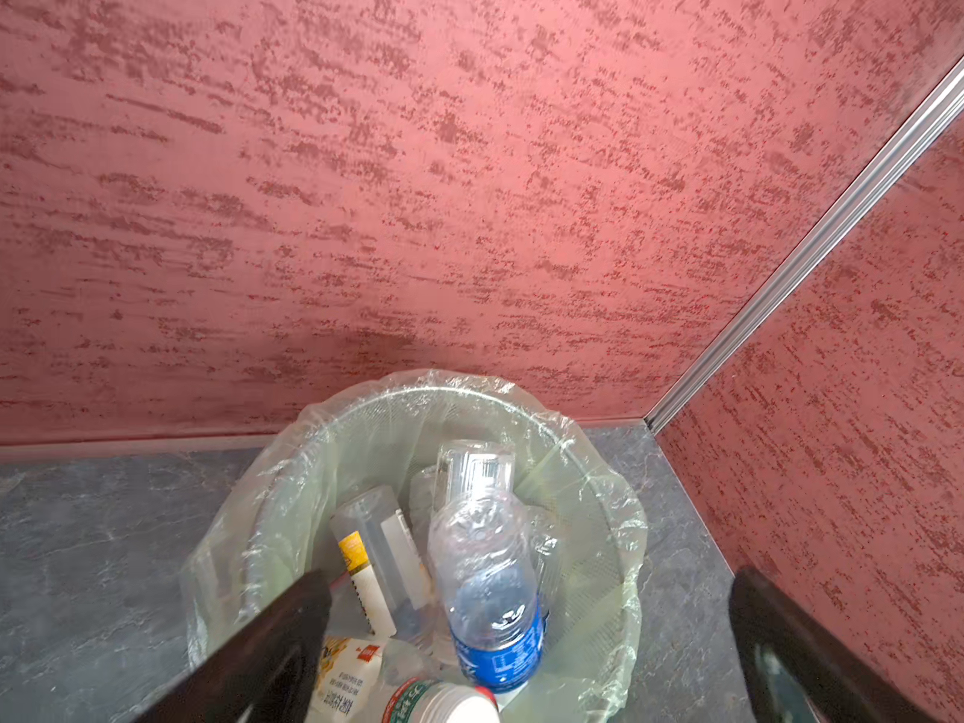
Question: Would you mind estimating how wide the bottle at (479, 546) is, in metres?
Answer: 0.077

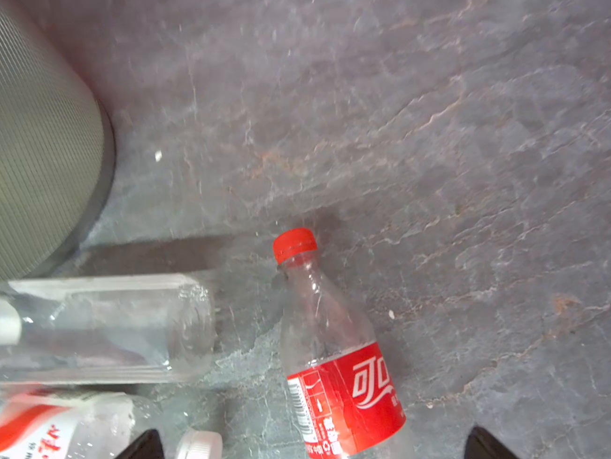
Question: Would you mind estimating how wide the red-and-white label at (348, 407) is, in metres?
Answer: 0.060

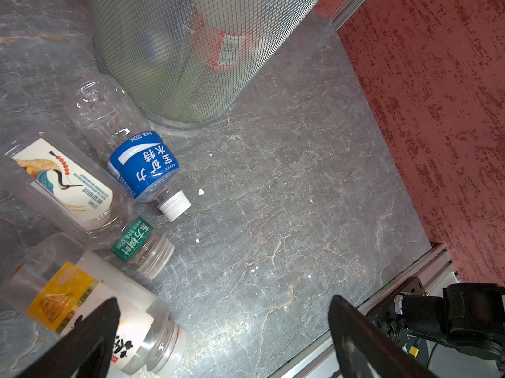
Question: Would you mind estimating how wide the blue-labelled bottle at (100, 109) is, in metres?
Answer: 0.055

